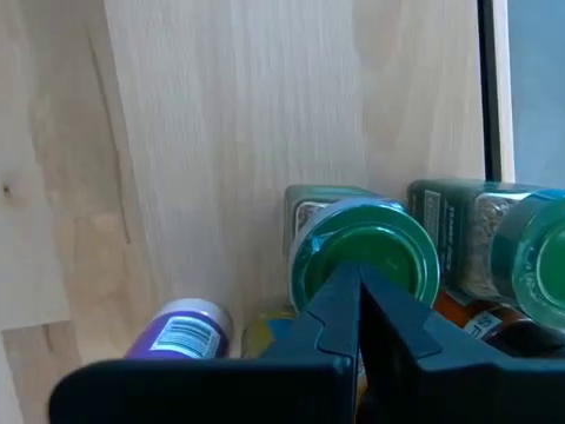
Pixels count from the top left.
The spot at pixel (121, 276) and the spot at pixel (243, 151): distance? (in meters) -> ~0.124 meters
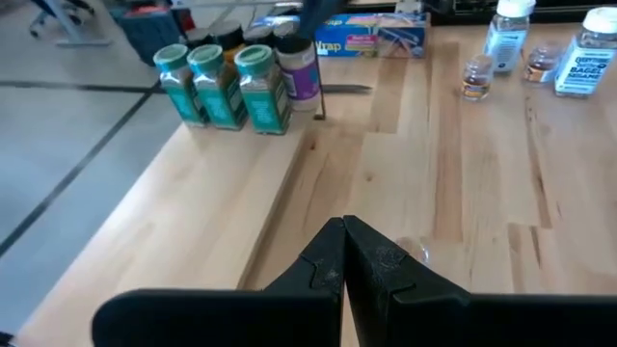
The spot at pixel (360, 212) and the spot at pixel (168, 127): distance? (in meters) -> ~1.840 meters
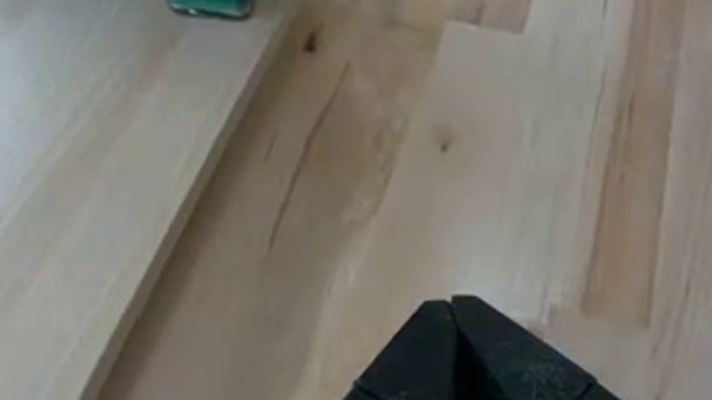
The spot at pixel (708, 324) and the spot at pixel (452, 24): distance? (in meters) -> ~0.211 meters
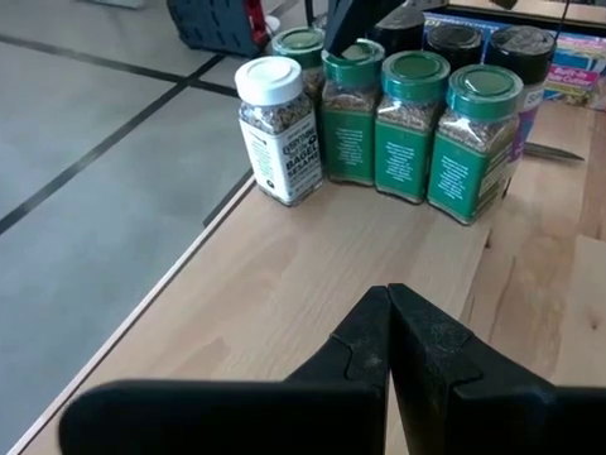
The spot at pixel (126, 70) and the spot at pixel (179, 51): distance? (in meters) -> ~0.321 meters
